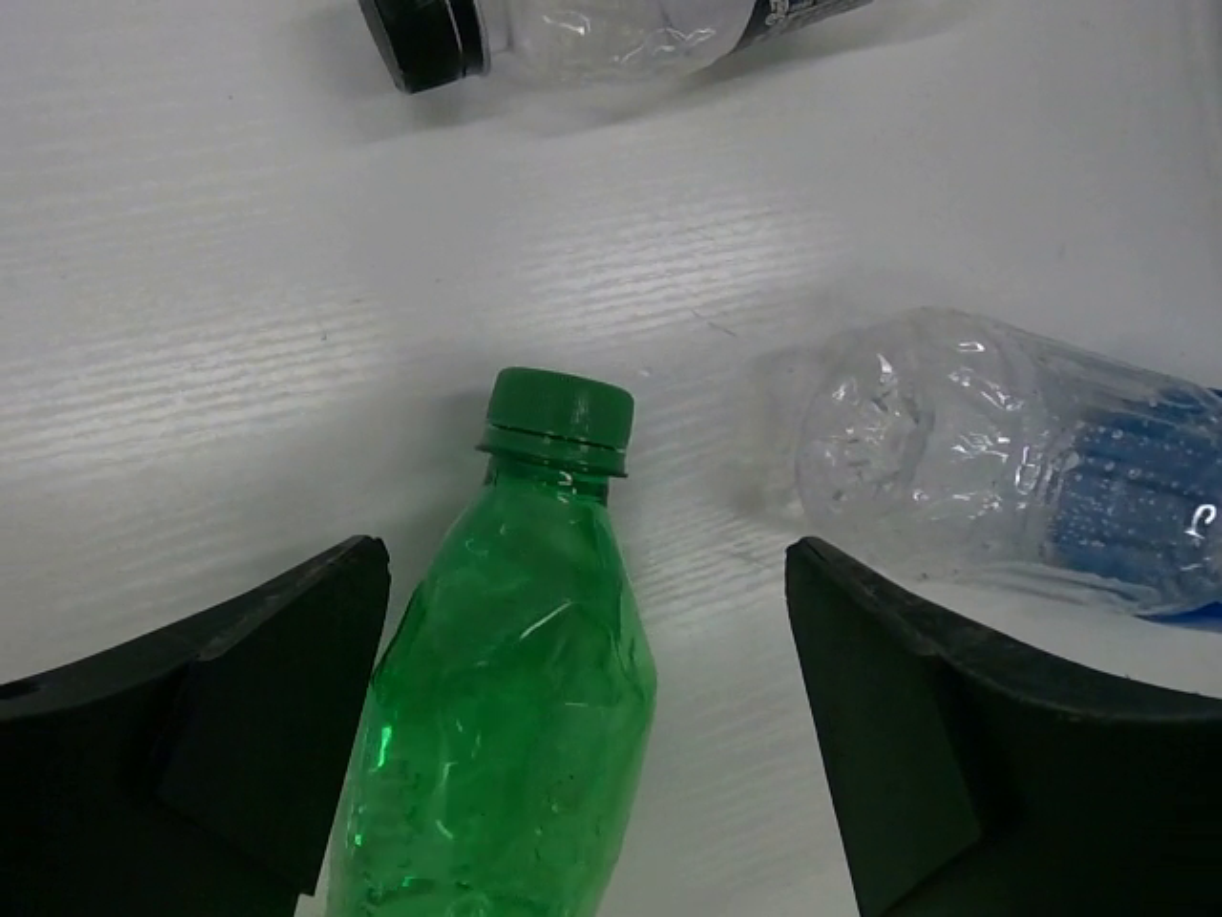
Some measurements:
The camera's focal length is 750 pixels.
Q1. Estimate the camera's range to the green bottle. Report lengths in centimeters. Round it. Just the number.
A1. 13

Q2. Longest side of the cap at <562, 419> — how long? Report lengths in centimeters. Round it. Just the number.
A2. 3

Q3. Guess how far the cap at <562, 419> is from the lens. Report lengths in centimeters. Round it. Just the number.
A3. 14

